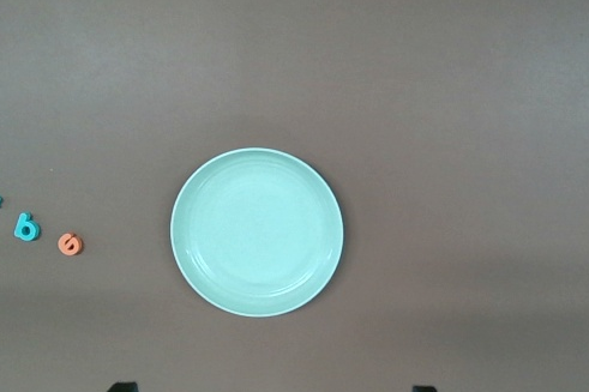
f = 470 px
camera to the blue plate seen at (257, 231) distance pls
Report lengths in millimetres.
approximately 552 mm
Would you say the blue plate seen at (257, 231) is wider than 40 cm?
no
